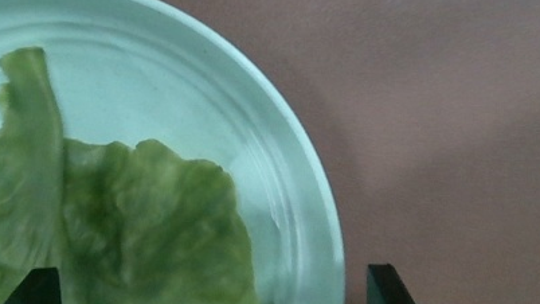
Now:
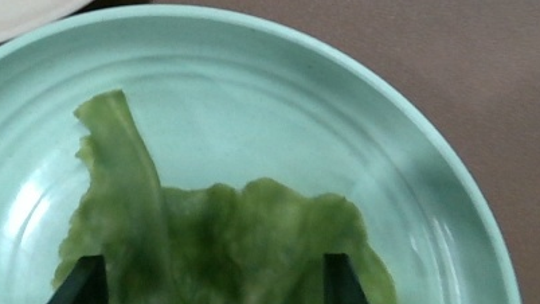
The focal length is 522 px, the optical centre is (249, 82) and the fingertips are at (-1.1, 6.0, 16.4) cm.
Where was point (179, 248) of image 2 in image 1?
[73, 193]
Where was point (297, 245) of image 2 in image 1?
[172, 200]
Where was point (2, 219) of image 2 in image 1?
out of view
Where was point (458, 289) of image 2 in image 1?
[302, 256]
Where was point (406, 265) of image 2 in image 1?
[265, 231]
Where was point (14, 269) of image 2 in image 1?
out of view
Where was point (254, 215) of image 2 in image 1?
[140, 171]
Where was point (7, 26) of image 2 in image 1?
out of view
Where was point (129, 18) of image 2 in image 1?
out of view
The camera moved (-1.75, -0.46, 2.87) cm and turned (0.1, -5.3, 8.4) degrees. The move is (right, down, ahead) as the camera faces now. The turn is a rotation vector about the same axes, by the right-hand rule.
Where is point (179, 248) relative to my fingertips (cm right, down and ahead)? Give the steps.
Same point in image 1: (73, 193)
Lens distortion: small
Without the rotation = (73, 193) rotated by (-0.1, 5.3, -8.4) degrees = (143, 212)
Parallax in x = 143 − 179 = -36 px
Pixels from centre = 143 − 249 = -106 px
Depth = (focal length × move right − pixels from centre × move ahead) / parallax = (522 × (-1.75) − (-106) × 2.87) / (-36) = (-913.5 − (-304.22)) / (-36) = -609.28 / (-36) = 16.9 cm
Right of the camera = (x − centre x) × depth / focal length = (179 − 249) × 16.9 / 522 = -2.3 cm
Down from the camera = (y − centre y) × depth / focal length = (248 − 82) × 16.9 / 522 = 5.4 cm
From the fingertips = (right, down, depth) − fingertips = (-2.3, 5.4, 16.9) − (-1.1, 6.0, 16.4) = (-1.2, -0.6, 0.5) cm
Between the fingers? maybe
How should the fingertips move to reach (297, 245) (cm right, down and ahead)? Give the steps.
Same point in image 1: (172, 200)
Lens distortion: small
Without the rotation = (172, 200) rotated by (-0.1, 5.3, -8.4) degrees = (239, 206)
Parallax in x = 239 − 297 = -58 px
Pixels from centre = 239 − 249 = -10 px
Depth = (focal length × move right − pixels from centre × move ahead) / parallax = (522 × (-1.75) − (-10) × 2.87) / (-58) = (-913.5 − (-28.7)) / (-58) = -884.8 / (-58) = 15.3 cm
Right of the camera = (x − centre x) × depth / focal length = (297 − 249) × 15.3 / 522 = 1.4 cm
Down from the camera = (y − centre y) × depth / focal length = (245 − 82) × 15.3 / 522 = 4.8 cm
From the fingertips = (right, down, depth) − fingertips = (1.4, 4.8, 15.3) − (-1.1, 6.0, 16.4) = (2.5, -1.2, -1.1) cm
Between the fingers? maybe
